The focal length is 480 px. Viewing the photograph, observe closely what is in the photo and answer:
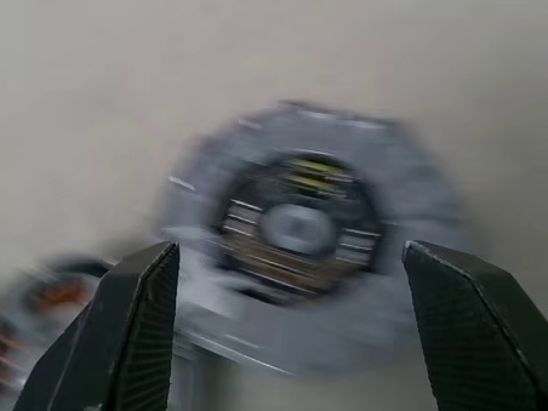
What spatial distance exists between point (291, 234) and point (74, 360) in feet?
0.249

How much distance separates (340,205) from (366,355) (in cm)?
3.9

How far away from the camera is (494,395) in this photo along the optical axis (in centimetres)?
6.9

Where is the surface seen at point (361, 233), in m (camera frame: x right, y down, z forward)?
(0.022, 0.007, 0.124)

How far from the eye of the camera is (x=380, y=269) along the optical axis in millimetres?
120

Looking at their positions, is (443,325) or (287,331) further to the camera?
(287,331)

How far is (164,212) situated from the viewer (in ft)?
0.514

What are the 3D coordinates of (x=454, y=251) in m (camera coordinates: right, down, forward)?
(0.034, 0.009, 0.093)

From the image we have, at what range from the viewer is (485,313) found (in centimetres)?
7.2

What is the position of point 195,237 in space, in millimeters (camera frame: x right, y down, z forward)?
(-23, 9, 138)

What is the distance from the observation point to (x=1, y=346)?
14.9 cm

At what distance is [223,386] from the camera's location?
0.123 meters

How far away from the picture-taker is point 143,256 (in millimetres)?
87

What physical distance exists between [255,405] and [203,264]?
0.130 ft

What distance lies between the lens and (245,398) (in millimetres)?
120

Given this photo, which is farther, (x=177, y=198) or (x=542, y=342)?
(x=177, y=198)

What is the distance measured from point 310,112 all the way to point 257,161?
0.073 feet

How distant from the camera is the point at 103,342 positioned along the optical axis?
6.3 centimetres

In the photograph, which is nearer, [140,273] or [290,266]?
[140,273]

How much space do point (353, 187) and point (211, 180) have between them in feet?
0.138

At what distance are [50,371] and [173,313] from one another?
2.8 cm
